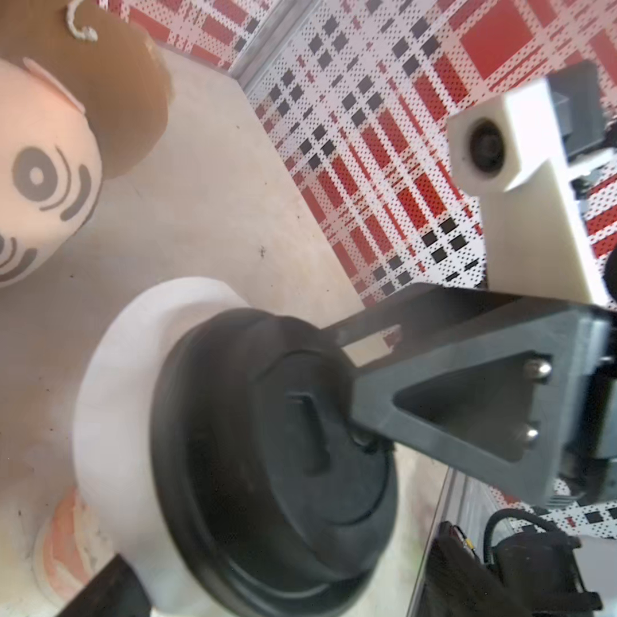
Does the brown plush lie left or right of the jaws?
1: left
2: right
1

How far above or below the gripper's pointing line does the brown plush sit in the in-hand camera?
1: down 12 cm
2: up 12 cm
2

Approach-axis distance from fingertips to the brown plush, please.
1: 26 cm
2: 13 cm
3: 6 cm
1

